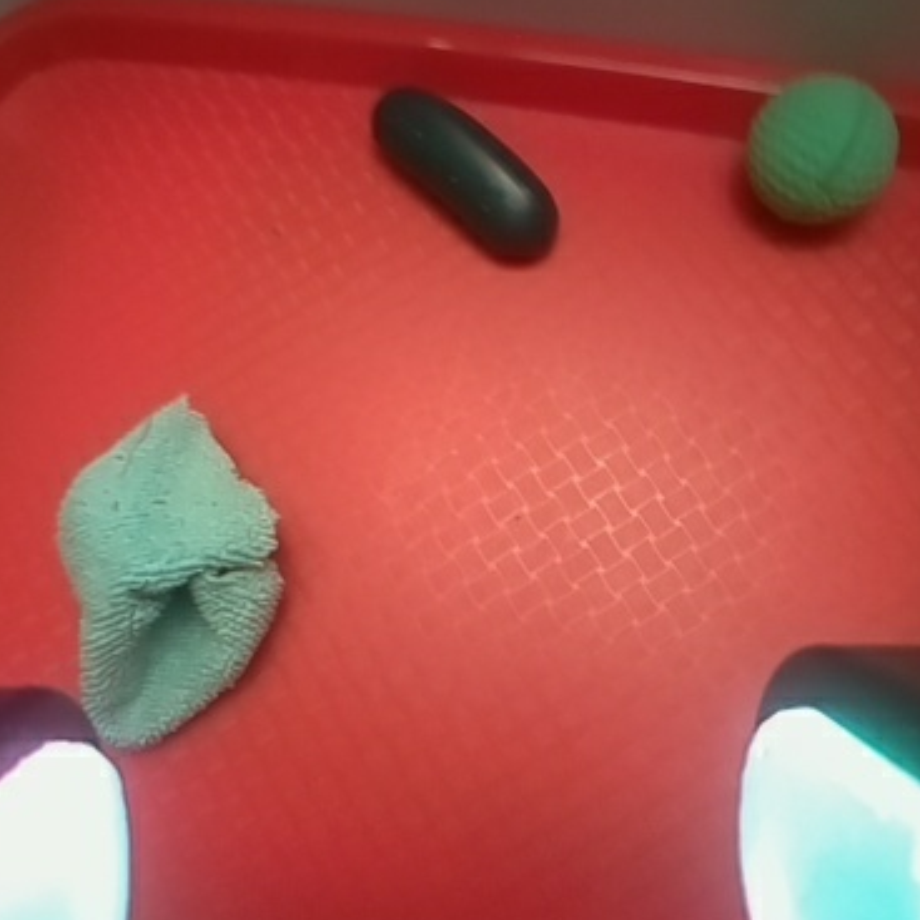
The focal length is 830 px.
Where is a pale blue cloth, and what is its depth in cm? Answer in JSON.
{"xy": [166, 535], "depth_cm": 20.1}
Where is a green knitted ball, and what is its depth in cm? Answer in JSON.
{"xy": [823, 141], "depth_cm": 21.4}
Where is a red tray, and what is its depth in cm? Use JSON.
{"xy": [582, 485], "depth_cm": 23.4}
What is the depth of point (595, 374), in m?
0.242
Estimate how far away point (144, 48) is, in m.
0.294
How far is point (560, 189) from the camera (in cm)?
25.9
